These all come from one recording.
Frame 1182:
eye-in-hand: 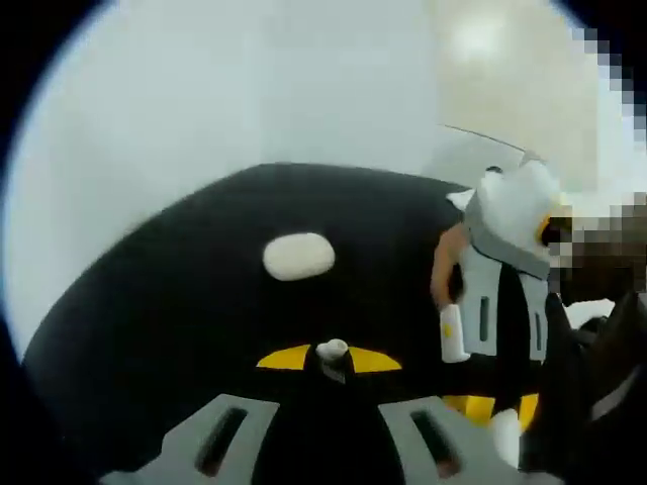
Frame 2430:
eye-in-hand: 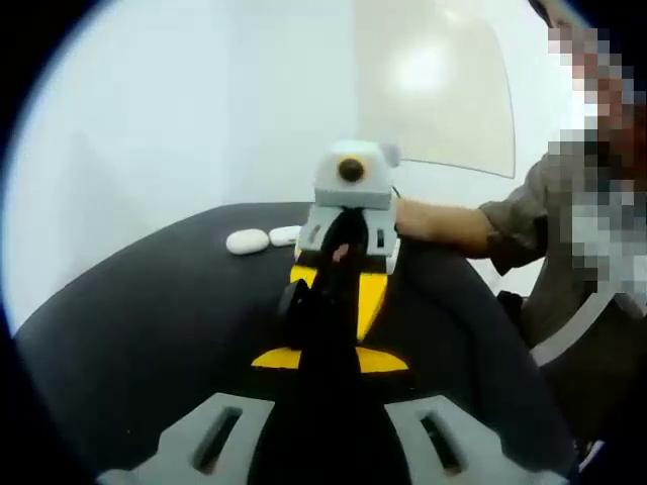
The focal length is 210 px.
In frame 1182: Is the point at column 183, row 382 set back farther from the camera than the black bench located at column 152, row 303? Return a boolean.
False
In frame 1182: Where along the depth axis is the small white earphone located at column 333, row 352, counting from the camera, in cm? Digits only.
11.0
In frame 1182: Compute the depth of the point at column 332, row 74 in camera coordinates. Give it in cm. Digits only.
40.8
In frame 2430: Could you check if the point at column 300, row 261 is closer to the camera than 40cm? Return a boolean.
True
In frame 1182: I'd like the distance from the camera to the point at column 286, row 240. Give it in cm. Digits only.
18.7
